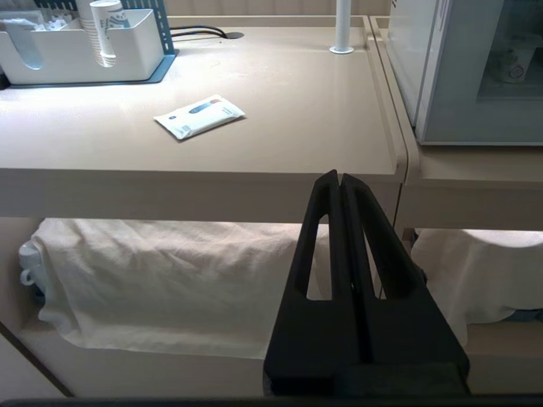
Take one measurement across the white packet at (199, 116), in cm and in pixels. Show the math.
Actual size: about 12.1 cm
Edges: (166, 129), (233, 104)
Size in the image = sqrt((233 - 166)^2 + (129 - 104)^2) = 72 px
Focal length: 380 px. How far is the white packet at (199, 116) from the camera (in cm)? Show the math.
Distance from the camera = focal length * actual size / size in the image = 380 * 12.1 / 72 = 63.9 cm
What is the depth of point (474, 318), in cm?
86.8
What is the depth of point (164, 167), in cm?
53.3
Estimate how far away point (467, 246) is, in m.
0.790
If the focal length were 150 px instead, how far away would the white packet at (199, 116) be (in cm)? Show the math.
Distance from the camera = focal length * actual size / size in the image = 150 * 12.1 / 72 = 25.2 cm
